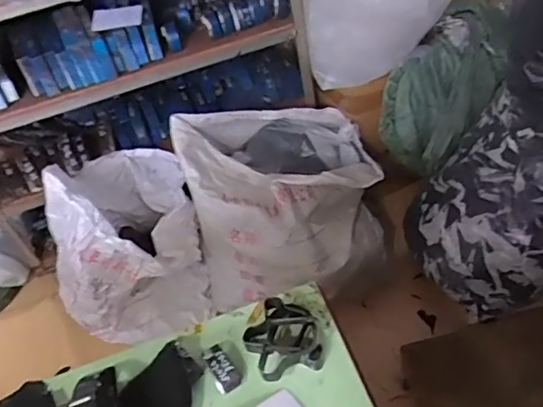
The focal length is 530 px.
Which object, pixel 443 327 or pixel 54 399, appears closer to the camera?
pixel 54 399

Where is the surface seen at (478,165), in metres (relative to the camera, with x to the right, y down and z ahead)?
(0.574, -0.106, 1.461)

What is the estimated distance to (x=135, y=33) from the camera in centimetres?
142.9

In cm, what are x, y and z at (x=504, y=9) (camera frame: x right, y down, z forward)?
(67.6, -56.4, 152.3)

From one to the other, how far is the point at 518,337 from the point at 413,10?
0.918 m

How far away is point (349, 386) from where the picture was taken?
0.776 metres

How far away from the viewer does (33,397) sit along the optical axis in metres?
0.823

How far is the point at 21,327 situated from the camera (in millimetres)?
1979

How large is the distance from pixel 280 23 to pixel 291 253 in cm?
65.8

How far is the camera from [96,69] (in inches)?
57.01

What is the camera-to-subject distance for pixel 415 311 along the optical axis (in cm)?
164.8

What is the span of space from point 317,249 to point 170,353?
78.8 cm

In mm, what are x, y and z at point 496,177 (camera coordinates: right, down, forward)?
(609, -72, 1425)

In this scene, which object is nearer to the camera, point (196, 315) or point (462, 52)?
point (462, 52)

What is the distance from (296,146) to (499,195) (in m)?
0.615

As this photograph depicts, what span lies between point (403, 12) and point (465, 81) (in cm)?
33.6

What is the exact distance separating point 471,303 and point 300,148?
689 mm

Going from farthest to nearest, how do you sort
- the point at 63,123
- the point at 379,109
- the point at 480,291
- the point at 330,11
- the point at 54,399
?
the point at 63,123 > the point at 379,109 > the point at 480,291 > the point at 330,11 > the point at 54,399

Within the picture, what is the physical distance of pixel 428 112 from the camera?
162.5cm

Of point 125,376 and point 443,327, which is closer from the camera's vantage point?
point 125,376

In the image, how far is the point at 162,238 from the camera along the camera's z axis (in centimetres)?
159.3

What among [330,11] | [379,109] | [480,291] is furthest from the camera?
[379,109]

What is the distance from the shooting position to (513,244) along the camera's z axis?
139.5 cm
